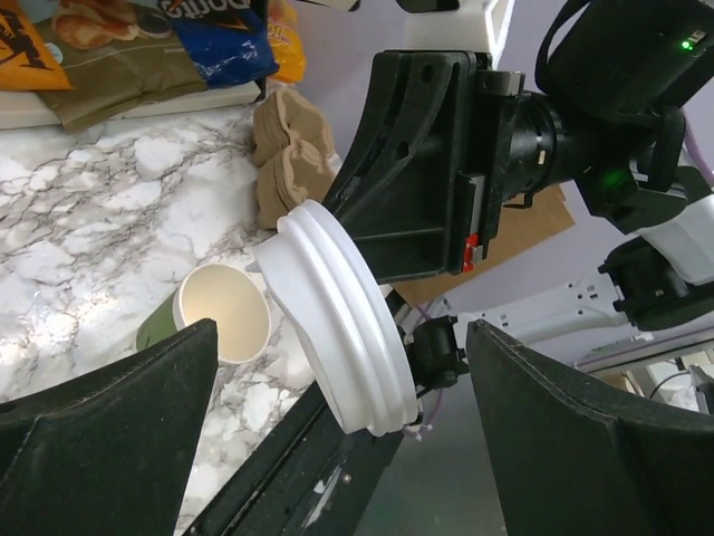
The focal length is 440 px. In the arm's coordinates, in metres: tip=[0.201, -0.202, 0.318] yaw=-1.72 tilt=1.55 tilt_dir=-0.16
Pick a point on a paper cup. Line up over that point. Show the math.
Paper cup: at (216, 290)
Spot straight below the gripper: (37, 478)
Gap right in the picture: about 0.052 m
Gap up in the picture: about 0.147 m
Picture right, in the arm's axes = (cos(yaw), sin(yaw)) = (cos(-1.72), sin(-1.72)) = (-0.149, -0.989)
Picture up, in the arm's axes = (-sin(yaw), cos(yaw)) = (0.989, -0.149)
Move = gap right * picture right + gap up * picture up = 0.052 * (-0.149, -0.989) + 0.147 * (0.989, -0.149) = (0.138, -0.073) m
Goal = tip + move = (0.201, -0.202) + (0.138, -0.073) = (0.339, -0.275) m
Distance to move = sqrt(0.138^2 + (-0.073)^2) = 0.156 m
Already lined up (within 0.02 m)? 0.156 >= 0.02, so no
